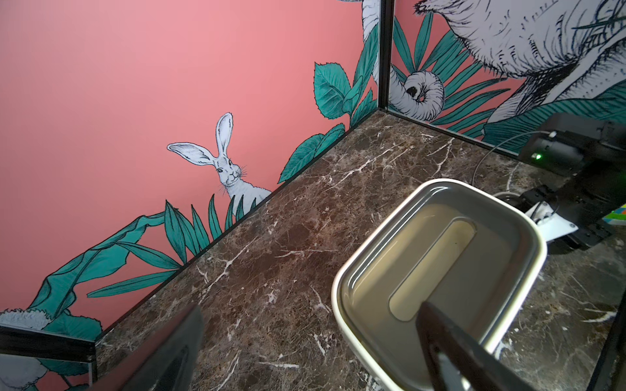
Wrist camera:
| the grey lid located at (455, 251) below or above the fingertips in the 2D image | Above |
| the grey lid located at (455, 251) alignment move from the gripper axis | Right: 6 inches, down: 2 inches |
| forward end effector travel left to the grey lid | 4 inches |
